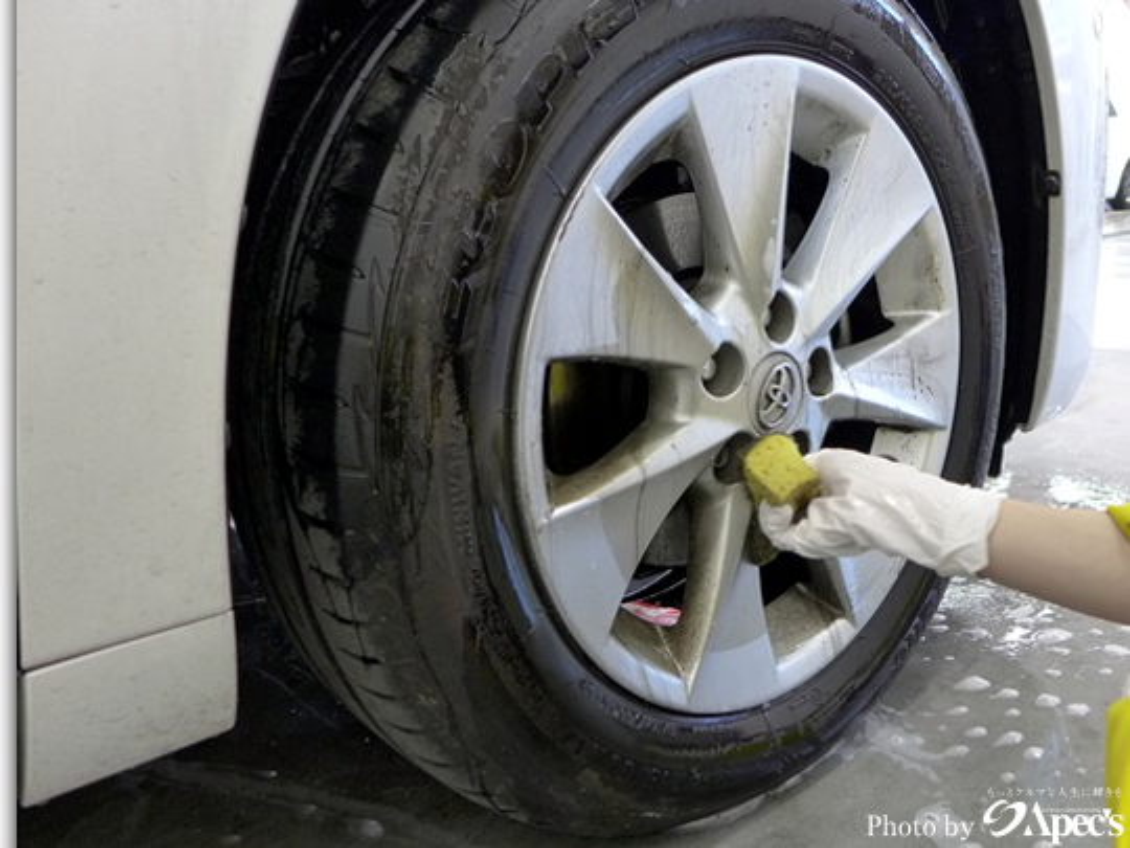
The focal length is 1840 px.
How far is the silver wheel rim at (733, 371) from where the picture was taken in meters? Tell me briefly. 1.27 m from the camera.
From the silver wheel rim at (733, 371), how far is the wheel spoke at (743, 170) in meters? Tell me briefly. Roughly 0.14 m.
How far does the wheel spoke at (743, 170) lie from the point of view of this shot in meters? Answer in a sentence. Its depth is about 1.26 m.
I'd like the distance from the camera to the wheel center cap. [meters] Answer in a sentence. It's 1.30 m away.
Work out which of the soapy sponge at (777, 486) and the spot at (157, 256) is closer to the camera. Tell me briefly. The spot at (157, 256), by the look of it.
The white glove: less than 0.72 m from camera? No
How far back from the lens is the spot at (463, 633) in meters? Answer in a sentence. Its depth is about 1.16 m.
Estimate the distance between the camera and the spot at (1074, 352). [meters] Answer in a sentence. The depth is 1.70 m.
